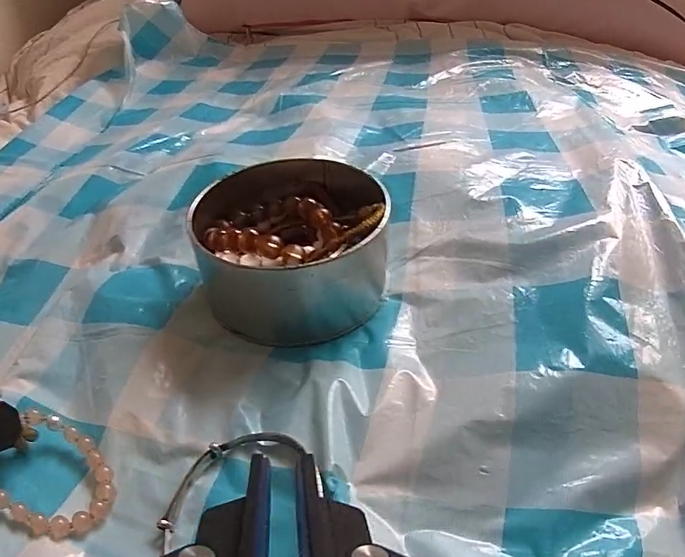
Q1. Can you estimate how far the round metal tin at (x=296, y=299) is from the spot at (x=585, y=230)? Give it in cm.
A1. Approx. 16.2 centimeters

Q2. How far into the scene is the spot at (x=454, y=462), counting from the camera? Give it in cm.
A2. Approx. 15.0 centimeters

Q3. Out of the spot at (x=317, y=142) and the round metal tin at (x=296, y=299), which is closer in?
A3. The round metal tin at (x=296, y=299)

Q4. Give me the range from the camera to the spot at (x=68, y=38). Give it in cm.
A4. Approx. 62.8 centimeters

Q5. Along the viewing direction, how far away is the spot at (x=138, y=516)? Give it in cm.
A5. Approx. 13.6 centimeters

